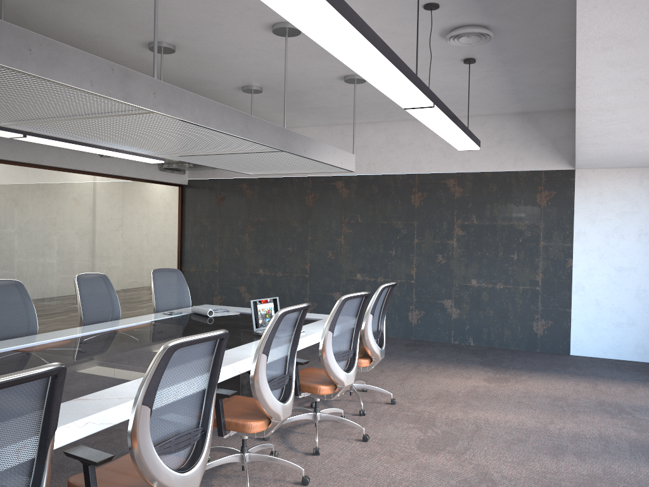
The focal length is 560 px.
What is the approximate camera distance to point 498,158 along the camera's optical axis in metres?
8.08

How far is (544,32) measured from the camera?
4806 millimetres

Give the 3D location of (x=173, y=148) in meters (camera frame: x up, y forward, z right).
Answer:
(0.83, 4.89, -1.31)

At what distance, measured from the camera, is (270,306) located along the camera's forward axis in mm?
4870

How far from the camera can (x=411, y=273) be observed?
8.61m

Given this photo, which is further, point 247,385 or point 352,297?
point 247,385

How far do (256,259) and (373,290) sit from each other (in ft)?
7.18

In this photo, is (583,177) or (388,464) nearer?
(388,464)

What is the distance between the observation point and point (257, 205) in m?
9.71

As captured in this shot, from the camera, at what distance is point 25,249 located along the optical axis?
24.4ft

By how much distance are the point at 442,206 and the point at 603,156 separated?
2472mm

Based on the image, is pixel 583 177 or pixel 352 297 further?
pixel 583 177

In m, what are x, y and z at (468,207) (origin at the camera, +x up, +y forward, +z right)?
(0.53, 8.26, 2.12)

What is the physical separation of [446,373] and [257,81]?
13.3 ft

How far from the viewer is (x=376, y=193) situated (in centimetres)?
883

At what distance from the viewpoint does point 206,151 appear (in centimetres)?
505

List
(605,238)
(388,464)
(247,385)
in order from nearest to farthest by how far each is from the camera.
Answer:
(388,464)
(247,385)
(605,238)

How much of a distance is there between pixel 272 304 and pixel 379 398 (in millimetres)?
1517

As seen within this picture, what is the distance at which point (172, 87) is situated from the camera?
136 inches

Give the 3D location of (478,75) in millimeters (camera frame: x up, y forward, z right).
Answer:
(1829, 6132, 1684)

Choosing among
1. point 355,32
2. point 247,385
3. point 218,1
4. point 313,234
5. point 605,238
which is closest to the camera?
point 355,32

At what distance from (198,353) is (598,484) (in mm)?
2824

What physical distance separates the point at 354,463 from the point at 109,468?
1803 mm
